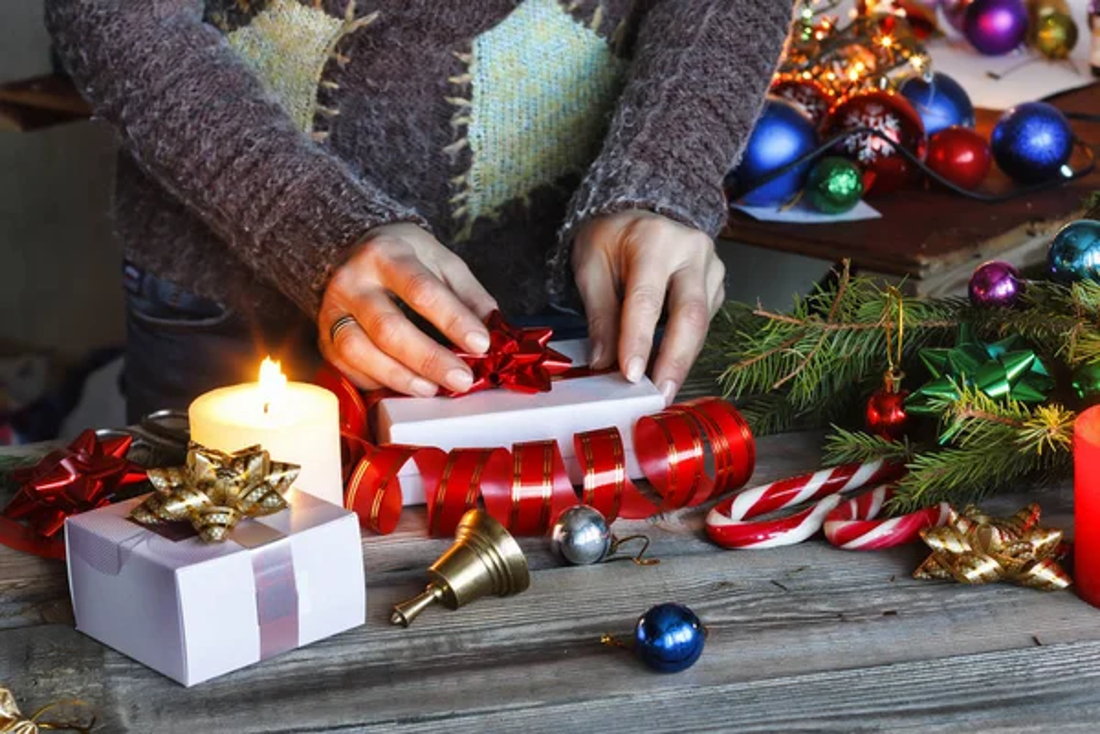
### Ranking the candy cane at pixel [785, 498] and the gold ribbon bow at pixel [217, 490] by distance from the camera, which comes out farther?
candy cane

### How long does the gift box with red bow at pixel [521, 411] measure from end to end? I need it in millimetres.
173

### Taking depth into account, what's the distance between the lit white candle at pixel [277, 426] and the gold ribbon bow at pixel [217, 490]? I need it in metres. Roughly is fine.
0.10

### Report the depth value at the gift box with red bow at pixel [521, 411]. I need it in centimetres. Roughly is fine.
136

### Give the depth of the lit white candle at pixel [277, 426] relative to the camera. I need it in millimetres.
1241

